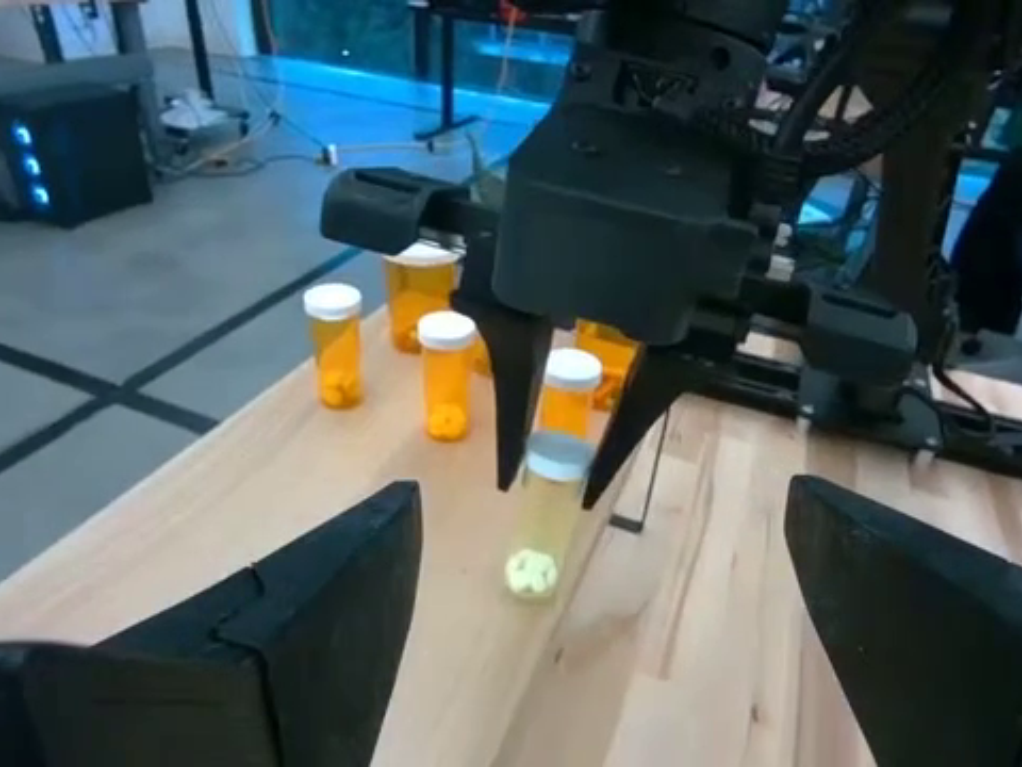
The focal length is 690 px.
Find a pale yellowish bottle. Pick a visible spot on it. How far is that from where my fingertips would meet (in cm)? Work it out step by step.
Where the fingertips would meet: pixel (605, 511), depth ≈ 11.0 cm
Pale yellowish bottle: pixel (561, 454), depth ≈ 24.5 cm
Forward = object depth - fingertip depth = 24.5 - 11.0 = 13.5 cm
Right of the fingertips ≈ -0.3 cm
Down from the fingertips ≈ 0.4 cm
Distance = √(forward² + right² + down²) = √(13.5² + (-0.3)² + 0.4²) = 13.5 cm
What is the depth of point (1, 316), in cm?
226.1
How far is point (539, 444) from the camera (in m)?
0.248
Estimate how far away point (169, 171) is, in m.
3.380
